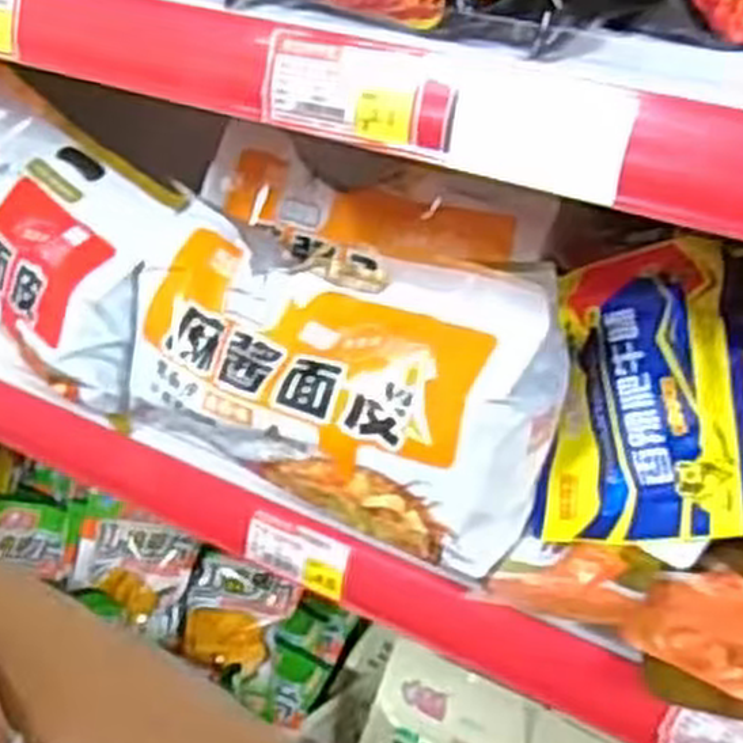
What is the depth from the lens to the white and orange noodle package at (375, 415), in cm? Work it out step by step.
Edge pixels: (134, 326), (557, 431)
True span parallel to the image plane ≈ 24.1 cm
Span in pixels = √((557 - 134)² + (431 - 326)²) = 436 px
Focal length ≈ 1080 px
Distance = focal length × true span / span in pixels = 1080 × 24.1 / 436 = 59.7 cm
